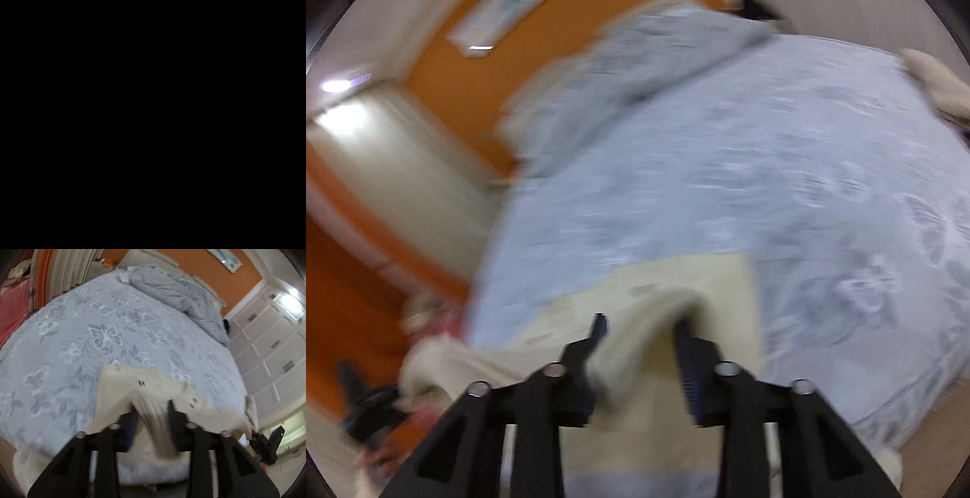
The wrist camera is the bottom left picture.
Measured from the camera, point (138, 300) is 69.4 centimeters away.
Measured from the camera, the bed at (96, 335) is 36.3 centimeters away.
Measured from the camera, the small cream garment at (134, 387) is 32.6 centimeters away.
Measured from the camera, point (148, 299) is 78.9 centimeters away.
Measured from the camera, the rumpled grey duvet at (172, 293) is 95.7 centimeters away.
Measured from the camera, point (229, 312) is 191.3 centimeters away.
